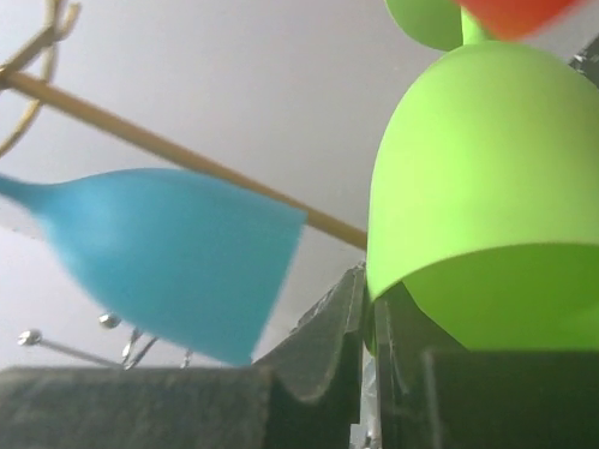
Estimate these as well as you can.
* **pixel 83,28 camera depth:** 56.7 centimeters
* **pixel 156,126 camera depth:** 65.5 centimeters
* **pixel 402,51 camera depth:** 47.1 centimeters
* **pixel 568,189 camera depth:** 10.1 centimeters
* **pixel 45,124 camera depth:** 71.8 centimeters
* **pixel 319,351 camera depth:** 8.8 centimeters
* **real distance pixel 83,28 to pixel 156,126:** 13.2 centimeters
* **distance from camera to pixel 235,1:** 48.6 centimeters
